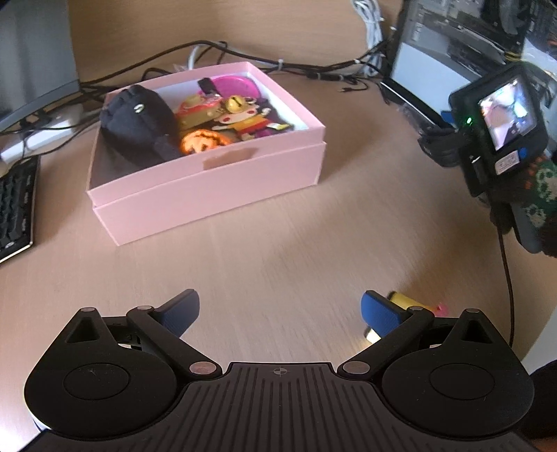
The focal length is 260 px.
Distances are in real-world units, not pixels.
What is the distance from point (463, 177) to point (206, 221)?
34.6 centimetres

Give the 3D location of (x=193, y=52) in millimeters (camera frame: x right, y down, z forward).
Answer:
(-121, -250, 290)

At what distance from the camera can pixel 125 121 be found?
0.618 feet

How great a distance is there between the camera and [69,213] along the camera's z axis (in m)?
0.212

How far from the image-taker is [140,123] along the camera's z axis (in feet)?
0.631

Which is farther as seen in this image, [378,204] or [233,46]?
[233,46]

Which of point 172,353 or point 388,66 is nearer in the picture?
point 172,353

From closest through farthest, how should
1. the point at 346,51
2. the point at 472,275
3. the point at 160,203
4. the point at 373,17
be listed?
the point at 160,203 → the point at 472,275 → the point at 373,17 → the point at 346,51

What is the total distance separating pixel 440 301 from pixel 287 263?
140 millimetres

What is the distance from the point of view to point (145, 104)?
0.635ft

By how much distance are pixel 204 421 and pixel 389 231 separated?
0.227 meters

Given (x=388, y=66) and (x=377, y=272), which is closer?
(x=377, y=272)

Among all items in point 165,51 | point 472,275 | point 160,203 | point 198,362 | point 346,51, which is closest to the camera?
point 198,362

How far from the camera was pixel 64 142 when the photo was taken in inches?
11.17

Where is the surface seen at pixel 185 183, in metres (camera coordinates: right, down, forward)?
(-0.069, -0.035, 0.183)

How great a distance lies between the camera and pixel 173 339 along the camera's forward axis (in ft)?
0.238

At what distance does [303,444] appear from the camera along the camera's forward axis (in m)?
0.037

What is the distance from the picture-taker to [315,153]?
219 mm

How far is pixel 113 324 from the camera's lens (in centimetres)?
7.7

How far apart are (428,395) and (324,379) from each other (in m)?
0.027

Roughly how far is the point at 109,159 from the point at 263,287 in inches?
7.26

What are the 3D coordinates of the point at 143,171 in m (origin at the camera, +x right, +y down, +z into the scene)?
(-0.093, -0.040, 0.158)

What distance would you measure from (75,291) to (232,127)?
217mm
